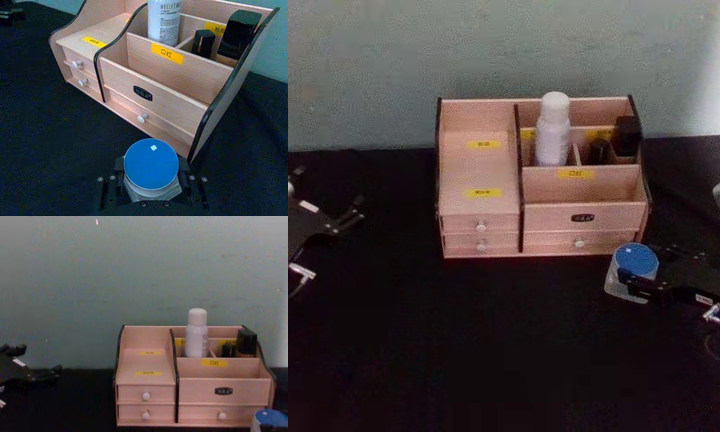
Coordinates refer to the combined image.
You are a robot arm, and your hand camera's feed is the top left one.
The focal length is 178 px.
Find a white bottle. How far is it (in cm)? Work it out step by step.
Location: (165, 19)
Edges: (147, 23), (179, 23)
Span in pixels = 179 - 147 = 32 px
Actual span ≈ 4.3 cm
Depth = focal length · actual span / span in pixels = 178 · 4.3 / 32 = 23.9 cm
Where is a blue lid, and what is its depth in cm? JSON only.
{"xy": [151, 163], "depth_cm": 14.9}
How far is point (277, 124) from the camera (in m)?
0.262
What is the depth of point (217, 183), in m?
0.209
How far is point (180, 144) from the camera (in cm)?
24.1
